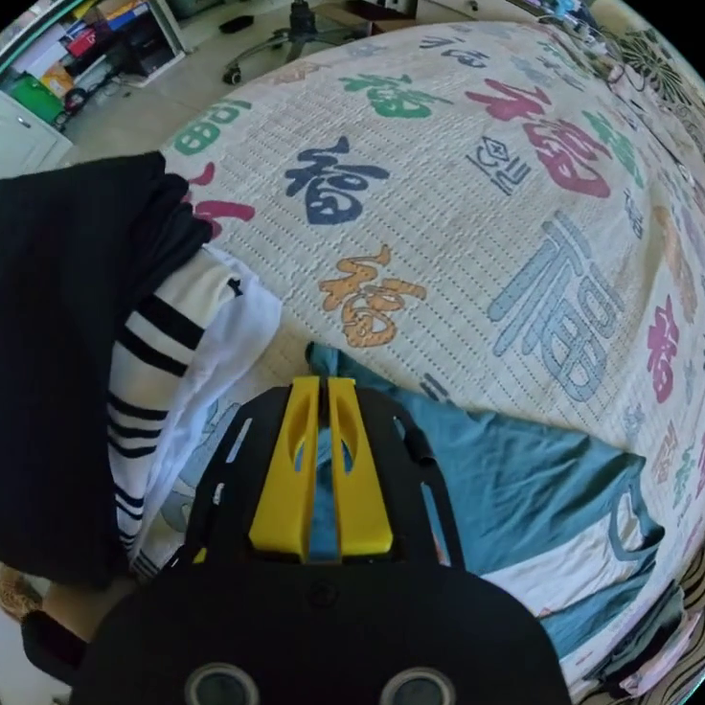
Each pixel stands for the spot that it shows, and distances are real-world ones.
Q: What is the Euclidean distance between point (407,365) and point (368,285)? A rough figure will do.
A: approx. 2 inches
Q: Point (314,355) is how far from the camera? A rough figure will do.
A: approx. 6 inches
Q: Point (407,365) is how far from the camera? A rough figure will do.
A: approx. 7 inches
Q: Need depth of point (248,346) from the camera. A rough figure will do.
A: approx. 6 inches
